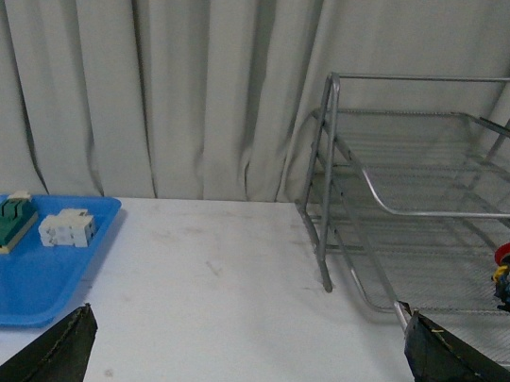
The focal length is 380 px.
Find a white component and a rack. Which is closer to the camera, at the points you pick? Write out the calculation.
White component: at (67, 229), depth ≈ 57.7 cm
Rack: at (364, 179), depth ≈ 41.0 cm
Comparison: 41.0 < 57.7
Answer: rack
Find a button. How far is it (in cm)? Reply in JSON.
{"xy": [504, 273], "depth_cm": 37.0}
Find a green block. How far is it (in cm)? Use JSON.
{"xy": [8, 225], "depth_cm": 59.2}
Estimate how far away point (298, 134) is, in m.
0.660
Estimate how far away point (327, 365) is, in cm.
41.1
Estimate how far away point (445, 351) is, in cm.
8.3
